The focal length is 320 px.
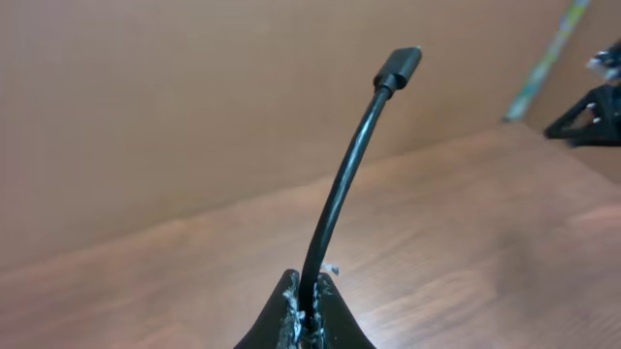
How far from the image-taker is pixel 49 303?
2.008ft

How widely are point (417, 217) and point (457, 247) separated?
111 millimetres

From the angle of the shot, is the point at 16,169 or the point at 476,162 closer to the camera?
the point at 16,169

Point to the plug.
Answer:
[403,66]

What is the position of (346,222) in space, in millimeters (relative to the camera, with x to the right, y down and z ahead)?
(85, 114, 760)

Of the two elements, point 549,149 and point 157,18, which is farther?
point 549,149

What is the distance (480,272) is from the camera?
0.671 m

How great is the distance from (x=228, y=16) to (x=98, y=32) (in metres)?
0.193

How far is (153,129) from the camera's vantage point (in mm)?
597

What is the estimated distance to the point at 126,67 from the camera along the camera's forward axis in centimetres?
50.8

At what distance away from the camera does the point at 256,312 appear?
607mm

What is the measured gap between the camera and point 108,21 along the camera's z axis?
458 mm

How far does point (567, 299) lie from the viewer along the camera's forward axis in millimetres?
632

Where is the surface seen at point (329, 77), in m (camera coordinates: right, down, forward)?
(0.038, -0.209, 0.673)

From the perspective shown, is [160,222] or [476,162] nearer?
[160,222]

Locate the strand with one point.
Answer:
[334, 194]

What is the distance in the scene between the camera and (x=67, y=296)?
62.2 centimetres

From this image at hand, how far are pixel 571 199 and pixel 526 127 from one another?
0.316m

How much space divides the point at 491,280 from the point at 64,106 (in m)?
0.865
